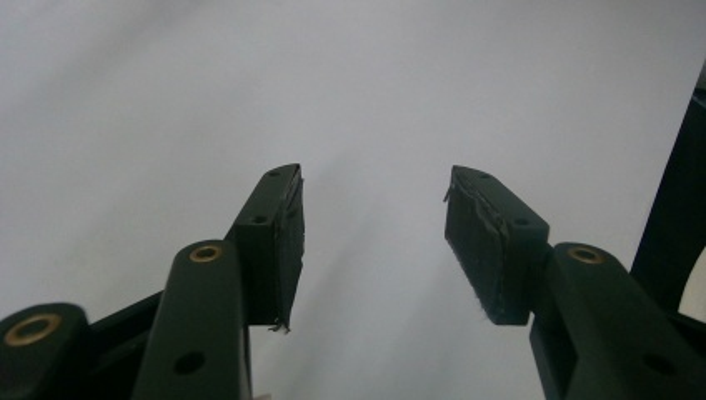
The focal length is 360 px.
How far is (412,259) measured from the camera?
172 mm

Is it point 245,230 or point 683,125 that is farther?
point 683,125

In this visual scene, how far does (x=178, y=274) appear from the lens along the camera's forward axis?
0.070m

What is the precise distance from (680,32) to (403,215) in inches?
9.98

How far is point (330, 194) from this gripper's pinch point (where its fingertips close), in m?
0.071

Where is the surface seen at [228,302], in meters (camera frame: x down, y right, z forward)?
(0.018, -0.022, 0.064)

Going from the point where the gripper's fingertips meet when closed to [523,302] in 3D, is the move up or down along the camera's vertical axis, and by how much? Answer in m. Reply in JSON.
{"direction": "down", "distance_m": 0.027}

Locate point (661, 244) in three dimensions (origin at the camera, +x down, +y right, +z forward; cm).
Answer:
(2.8, 19.7, 22.8)

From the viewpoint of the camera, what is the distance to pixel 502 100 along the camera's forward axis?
212 mm

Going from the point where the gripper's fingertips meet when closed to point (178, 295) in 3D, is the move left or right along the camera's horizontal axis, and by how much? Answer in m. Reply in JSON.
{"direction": "left", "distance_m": 0.036}

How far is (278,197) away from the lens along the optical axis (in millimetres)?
92

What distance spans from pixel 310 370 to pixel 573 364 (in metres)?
0.111

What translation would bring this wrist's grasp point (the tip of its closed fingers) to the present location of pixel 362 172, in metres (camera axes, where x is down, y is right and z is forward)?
(-0.009, 0.000, 0.076)

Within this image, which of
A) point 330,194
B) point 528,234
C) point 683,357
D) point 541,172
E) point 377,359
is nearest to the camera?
point 683,357

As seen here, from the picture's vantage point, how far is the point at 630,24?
0.251m

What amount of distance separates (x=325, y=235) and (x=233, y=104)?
84 millimetres

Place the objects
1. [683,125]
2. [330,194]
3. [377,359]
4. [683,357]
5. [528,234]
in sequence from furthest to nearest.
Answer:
[683,125], [330,194], [377,359], [528,234], [683,357]

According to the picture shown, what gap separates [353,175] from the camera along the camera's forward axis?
18.3 centimetres

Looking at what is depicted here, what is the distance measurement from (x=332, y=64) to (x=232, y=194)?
0.093 metres

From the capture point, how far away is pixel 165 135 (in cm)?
17.6

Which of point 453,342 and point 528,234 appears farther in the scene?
point 453,342

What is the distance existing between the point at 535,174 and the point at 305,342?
5.86 inches

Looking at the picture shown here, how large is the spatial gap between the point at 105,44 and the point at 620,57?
1.021 ft

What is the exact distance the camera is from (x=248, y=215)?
82mm

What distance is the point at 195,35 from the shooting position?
0.647ft

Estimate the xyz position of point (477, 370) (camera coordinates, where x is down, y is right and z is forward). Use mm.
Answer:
(76, 55, 160)
